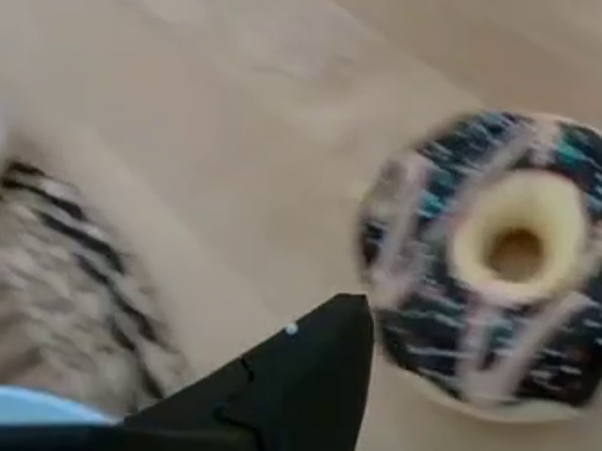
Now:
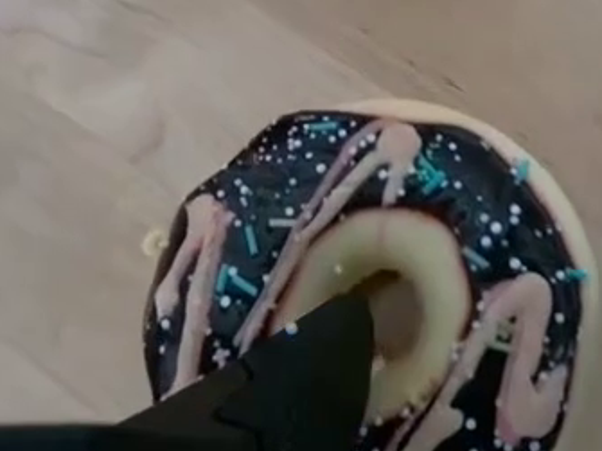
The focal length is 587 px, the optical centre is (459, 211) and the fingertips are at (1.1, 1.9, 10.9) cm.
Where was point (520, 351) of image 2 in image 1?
out of view
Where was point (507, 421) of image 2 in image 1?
out of view
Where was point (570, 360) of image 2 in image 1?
out of view
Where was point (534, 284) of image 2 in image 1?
out of view
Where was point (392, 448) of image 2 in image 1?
[534, 318]
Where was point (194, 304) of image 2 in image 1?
[406, 214]
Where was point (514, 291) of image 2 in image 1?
out of view
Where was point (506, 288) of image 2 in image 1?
out of view
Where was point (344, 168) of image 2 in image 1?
[508, 142]
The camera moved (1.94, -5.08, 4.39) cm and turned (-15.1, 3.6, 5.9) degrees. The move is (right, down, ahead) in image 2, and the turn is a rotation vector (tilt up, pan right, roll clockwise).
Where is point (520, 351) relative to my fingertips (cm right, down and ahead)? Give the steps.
In image 1: out of view, so can't triangulate
Depth: about 9.3 cm
Right of the camera = (x - centre x) * depth / focal length = (520 - 459) * 9.3 / 587 = 1.0 cm
Down from the camera = (y - centre y) * depth / focal length = (351 - 211) * 9.3 / 587 = 2.2 cm
Offset = (right, down, depth) - fingertips = (1.0, 2.2, 9.3) - (1.1, 1.9, 10.9) = (-0.1, 0.3, -1.6) cm
Between the fingers? yes
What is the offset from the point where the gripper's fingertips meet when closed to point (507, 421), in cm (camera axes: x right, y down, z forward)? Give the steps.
In image 1: out of view, so can't triangulate
Depth: about 9.2 cm
Right of the camera = (x - centre x) * depth / focal length = (507 - 459) * 9.2 / 587 = 0.8 cm
Down from the camera = (y - centre y) * depth / focal length = (421 - 211) * 9.2 / 587 = 3.3 cm
Offset = (right, down, depth) - fingertips = (0.8, 3.3, 9.2) - (1.1, 1.9, 10.9) = (-0.3, 1.4, -1.7) cm
Between the fingers? yes
